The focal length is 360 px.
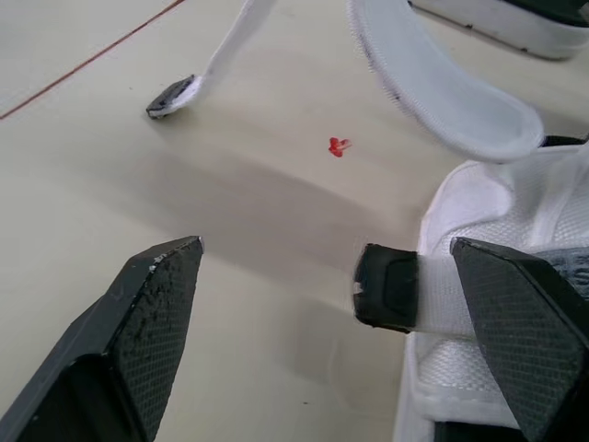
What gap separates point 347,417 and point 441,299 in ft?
0.151

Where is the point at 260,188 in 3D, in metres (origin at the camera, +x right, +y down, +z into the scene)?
(-0.015, -0.014, 0.157)

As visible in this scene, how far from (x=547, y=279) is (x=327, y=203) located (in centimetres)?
9.8

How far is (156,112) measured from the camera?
167mm

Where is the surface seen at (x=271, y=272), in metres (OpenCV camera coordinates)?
(-0.009, 0.019, 0.135)

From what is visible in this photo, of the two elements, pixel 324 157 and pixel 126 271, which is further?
pixel 324 157

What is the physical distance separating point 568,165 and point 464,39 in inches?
7.60

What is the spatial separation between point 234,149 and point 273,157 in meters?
0.018

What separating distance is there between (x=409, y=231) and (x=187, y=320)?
0.104 meters

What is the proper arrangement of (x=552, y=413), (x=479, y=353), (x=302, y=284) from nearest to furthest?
(x=552, y=413)
(x=479, y=353)
(x=302, y=284)

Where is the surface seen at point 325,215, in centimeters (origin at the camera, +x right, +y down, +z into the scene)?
(1.2, -0.3, 15.5)

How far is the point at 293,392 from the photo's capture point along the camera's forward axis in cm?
11.1

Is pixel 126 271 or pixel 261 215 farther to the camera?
pixel 261 215

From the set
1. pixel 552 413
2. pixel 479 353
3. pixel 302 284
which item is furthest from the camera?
pixel 302 284

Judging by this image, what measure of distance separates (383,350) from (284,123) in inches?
4.54

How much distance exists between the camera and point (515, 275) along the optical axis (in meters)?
0.073

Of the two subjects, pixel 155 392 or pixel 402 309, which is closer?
pixel 155 392

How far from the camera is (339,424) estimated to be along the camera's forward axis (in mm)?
108

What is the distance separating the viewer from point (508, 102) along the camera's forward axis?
0.118 meters

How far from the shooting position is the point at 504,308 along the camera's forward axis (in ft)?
0.250

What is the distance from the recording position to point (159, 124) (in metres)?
0.169

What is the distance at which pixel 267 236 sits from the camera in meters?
0.144

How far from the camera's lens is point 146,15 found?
8.61 inches
